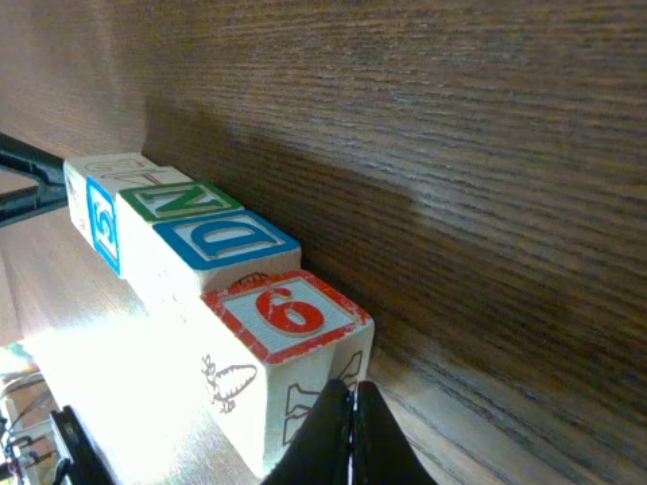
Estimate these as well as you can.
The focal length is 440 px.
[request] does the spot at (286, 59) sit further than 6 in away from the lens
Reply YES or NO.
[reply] NO
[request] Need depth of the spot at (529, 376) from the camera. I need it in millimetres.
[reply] Close to 80 mm.
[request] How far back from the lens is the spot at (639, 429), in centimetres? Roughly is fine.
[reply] It's roughly 7 cm from the lens.
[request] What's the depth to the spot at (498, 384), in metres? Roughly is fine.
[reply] About 0.09 m from the camera.
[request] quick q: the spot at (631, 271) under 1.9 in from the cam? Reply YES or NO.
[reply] NO
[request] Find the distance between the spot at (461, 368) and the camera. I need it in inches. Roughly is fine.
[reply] The camera is 4 in from the spot at (461, 368).
